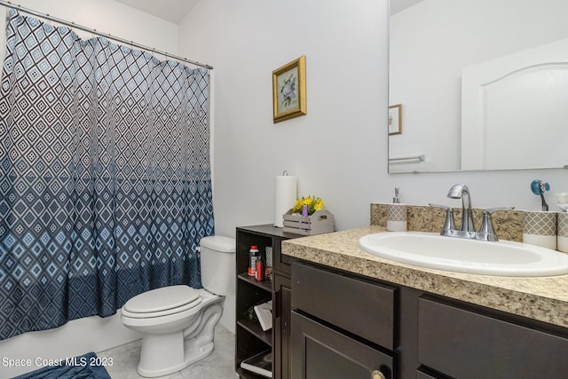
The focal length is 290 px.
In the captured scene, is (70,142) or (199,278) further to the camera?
(199,278)

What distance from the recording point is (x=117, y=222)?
1949 millimetres

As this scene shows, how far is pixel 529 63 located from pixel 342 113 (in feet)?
2.30

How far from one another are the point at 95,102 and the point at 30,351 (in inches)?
61.9

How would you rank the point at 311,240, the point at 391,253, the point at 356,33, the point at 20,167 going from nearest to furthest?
the point at 391,253 → the point at 311,240 → the point at 356,33 → the point at 20,167

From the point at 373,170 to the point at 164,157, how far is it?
1.55m

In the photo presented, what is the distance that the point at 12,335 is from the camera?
1.65 m

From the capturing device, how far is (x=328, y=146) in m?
1.48

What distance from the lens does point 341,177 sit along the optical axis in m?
1.42

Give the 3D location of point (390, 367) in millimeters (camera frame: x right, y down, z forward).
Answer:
(243, 406, 660)

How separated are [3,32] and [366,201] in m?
2.46

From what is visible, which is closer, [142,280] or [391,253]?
[391,253]

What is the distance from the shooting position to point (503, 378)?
501 millimetres

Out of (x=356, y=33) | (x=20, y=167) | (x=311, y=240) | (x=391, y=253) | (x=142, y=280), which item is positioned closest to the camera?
(x=391, y=253)

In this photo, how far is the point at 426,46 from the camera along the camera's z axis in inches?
44.8

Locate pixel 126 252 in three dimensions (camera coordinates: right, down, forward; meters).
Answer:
(-1.08, 0.43, 1.97)

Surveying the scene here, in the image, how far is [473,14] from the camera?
3.31 feet

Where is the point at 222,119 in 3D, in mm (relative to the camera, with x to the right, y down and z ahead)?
(-496, -564, 2316)

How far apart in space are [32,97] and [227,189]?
1.29m

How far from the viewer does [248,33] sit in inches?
79.2

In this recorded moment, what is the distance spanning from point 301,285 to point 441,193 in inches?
25.4

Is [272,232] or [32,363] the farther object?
[32,363]

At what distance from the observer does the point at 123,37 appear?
250cm
